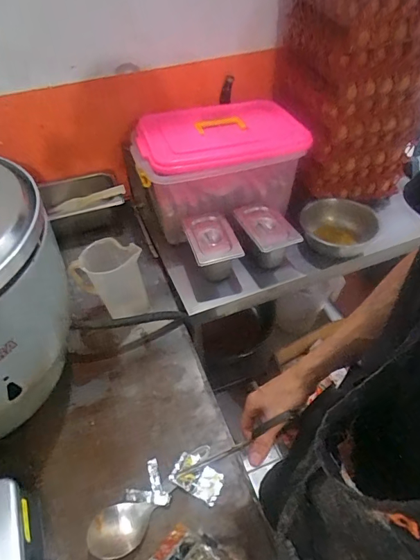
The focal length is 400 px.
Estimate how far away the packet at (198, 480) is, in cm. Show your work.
Edges: (175, 463), (221, 492)
Actual span ≈ 9.5 cm
Span in pixels = √((221 − 175)² + (492 − 463)²) = 54 px
Distance = focal length × actual span / span in pixels = 400 × 9.5 / 54 = 70.4 cm
